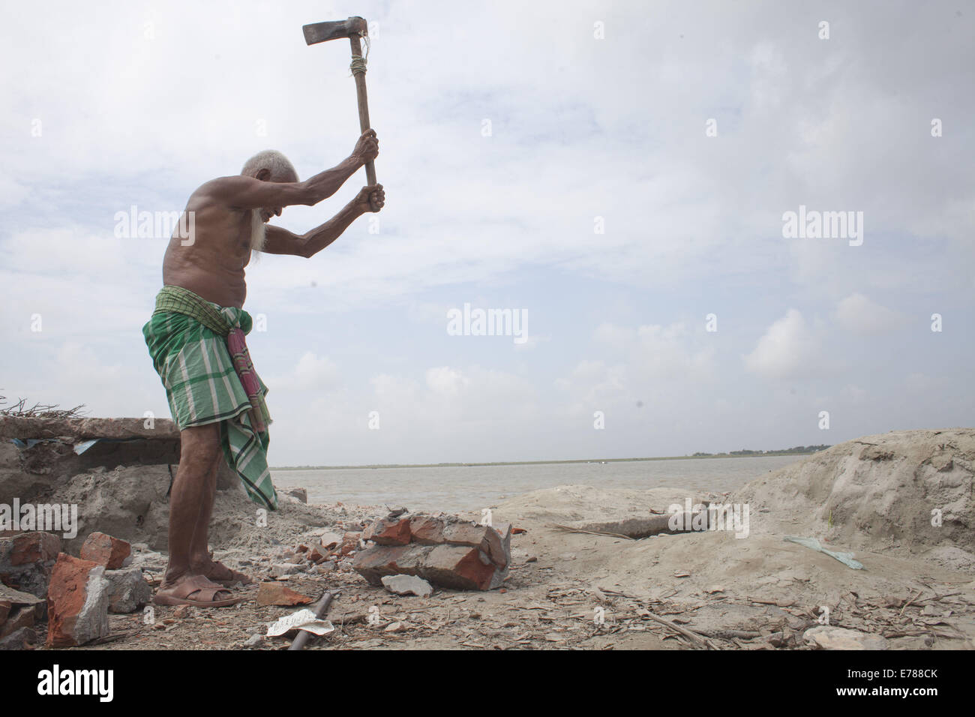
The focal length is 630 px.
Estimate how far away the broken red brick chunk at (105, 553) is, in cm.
349.8
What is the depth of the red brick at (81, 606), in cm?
238.3
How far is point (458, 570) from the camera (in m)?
3.127
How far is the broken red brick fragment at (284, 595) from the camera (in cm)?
281.6
